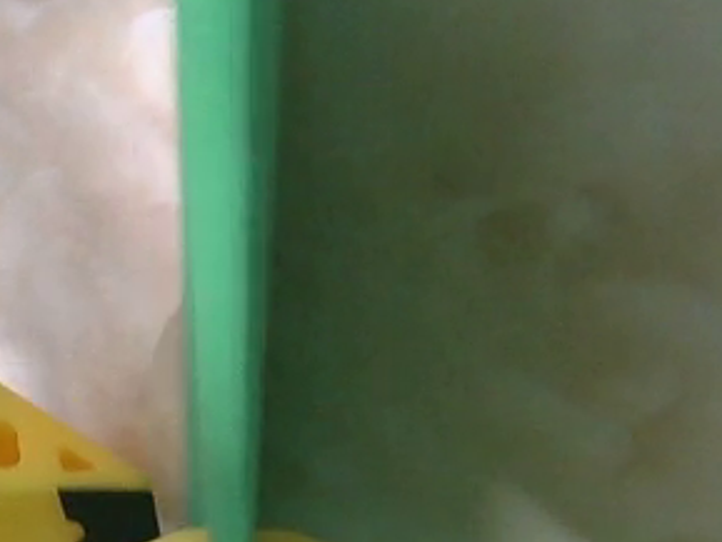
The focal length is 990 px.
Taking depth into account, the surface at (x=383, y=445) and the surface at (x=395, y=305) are 1.9cm apart.
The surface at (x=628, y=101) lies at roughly 8.9cm from the camera.
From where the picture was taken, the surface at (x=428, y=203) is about 10.9cm away.
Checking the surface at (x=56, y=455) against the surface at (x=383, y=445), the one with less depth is the surface at (x=383, y=445).
